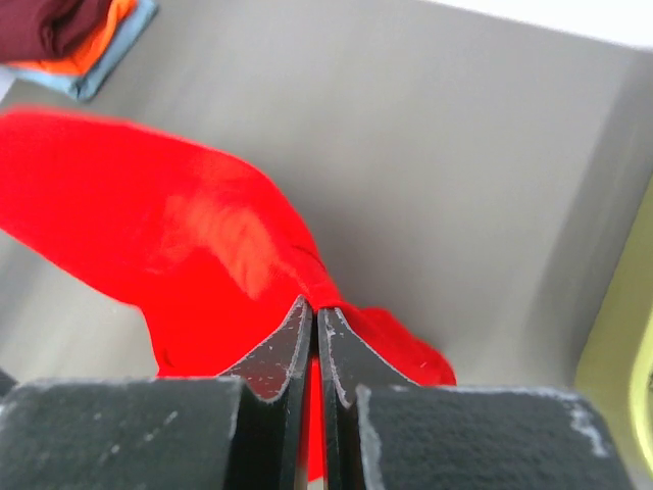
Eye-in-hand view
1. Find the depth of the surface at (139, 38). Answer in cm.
63.1 cm.
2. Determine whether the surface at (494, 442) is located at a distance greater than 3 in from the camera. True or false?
False
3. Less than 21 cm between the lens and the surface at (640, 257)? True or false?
False
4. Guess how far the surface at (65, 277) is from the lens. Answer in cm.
About 54.9 cm from the camera.
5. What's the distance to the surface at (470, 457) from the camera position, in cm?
Looks like 3.1 cm.
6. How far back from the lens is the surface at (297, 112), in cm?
The surface at (297, 112) sits about 53.6 cm away.
